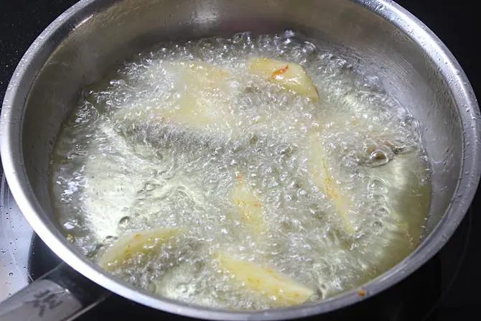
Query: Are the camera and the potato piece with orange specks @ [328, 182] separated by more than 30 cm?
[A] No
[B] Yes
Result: [B] Yes
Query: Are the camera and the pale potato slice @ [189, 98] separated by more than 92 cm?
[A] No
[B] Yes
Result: [A] No
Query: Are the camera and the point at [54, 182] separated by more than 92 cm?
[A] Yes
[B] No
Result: [B] No
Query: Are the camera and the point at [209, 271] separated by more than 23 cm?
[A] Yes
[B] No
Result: [A] Yes
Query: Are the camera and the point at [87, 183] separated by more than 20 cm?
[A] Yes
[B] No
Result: [A] Yes
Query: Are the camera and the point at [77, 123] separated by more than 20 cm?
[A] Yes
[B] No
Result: [A] Yes
